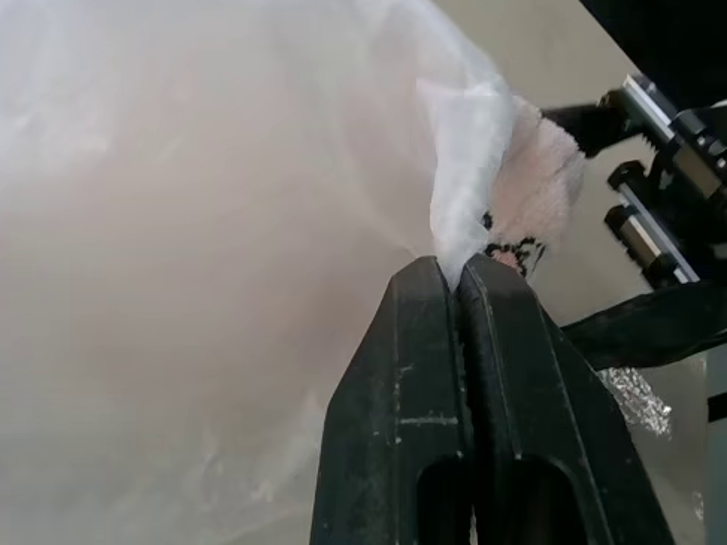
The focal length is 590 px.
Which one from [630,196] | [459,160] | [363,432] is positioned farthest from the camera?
[630,196]

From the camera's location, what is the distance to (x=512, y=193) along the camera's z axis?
5.11 inches

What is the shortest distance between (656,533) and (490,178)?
59 mm

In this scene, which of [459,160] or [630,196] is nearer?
[459,160]

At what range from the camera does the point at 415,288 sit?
0.262ft

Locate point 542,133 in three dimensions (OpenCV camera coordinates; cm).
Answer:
(4.1, -3.2, 13.0)

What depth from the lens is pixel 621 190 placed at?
0.204 m

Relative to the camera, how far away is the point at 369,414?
62mm

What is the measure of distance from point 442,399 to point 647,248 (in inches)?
6.18

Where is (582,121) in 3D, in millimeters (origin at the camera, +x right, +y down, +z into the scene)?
(77, -53, 200)

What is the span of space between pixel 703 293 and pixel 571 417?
140 mm

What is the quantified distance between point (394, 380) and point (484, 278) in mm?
22

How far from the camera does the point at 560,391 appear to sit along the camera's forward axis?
0.062 m

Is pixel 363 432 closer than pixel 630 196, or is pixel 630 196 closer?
pixel 363 432

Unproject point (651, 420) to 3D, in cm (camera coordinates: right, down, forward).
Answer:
(14.4, 7.4, 29.0)

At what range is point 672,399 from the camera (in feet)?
0.989

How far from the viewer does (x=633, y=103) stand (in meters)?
0.197

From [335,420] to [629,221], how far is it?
16.6 centimetres

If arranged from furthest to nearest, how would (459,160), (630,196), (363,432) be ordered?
(630,196) > (459,160) > (363,432)

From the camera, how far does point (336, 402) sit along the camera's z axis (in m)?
0.067

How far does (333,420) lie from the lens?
6.5cm
